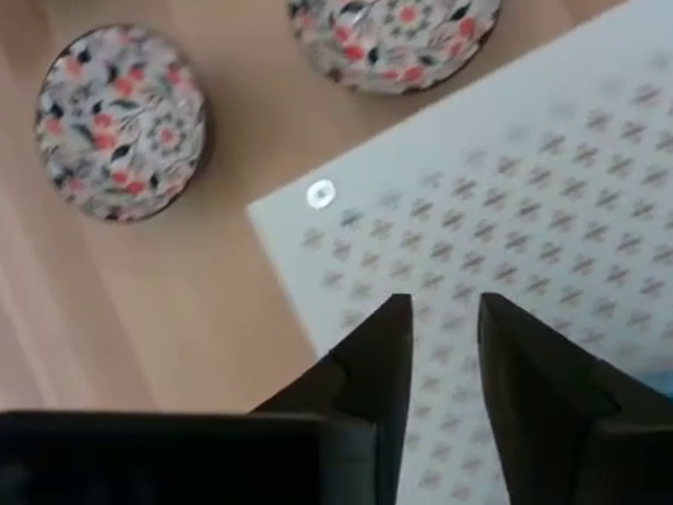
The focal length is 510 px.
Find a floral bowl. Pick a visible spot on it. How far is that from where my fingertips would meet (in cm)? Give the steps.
Where the fingertips would meet: pixel (444, 319), depth: about 11.0 cm
Floral bowl: pixel (395, 5), depth: about 31.9 cm
Forward = object depth - fingertip depth = 31.9 - 11.0 = 20.9 cm
Right of the fingertips: about -1.1 cm
Down from the fingertips: about -16.3 cm
Distance = sqrt(forward^2 + right^2 + down^2) = sqrt(20.9^2 + (-1.1)^2 + (-16.3)^2) = 26.5 cm
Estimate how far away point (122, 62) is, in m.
0.34
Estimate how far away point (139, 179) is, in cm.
35.6
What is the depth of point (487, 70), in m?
0.32
